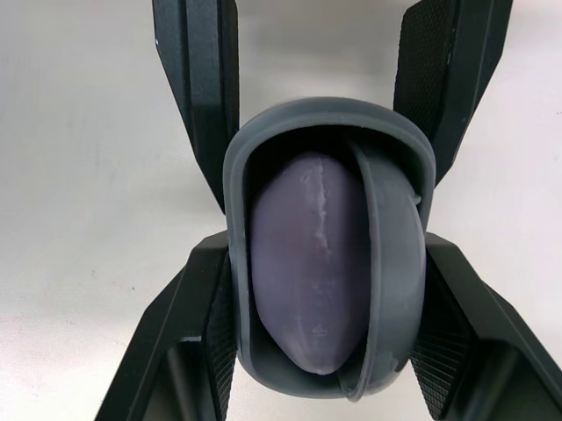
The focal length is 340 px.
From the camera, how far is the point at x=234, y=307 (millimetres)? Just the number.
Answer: 70
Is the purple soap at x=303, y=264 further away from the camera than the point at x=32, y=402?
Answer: no
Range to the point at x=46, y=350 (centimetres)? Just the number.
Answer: 14.8
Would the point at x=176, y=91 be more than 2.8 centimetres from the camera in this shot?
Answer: yes
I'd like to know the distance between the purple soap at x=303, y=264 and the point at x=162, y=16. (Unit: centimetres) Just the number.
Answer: 5.6
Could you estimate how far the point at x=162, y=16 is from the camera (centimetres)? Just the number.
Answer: 6.7
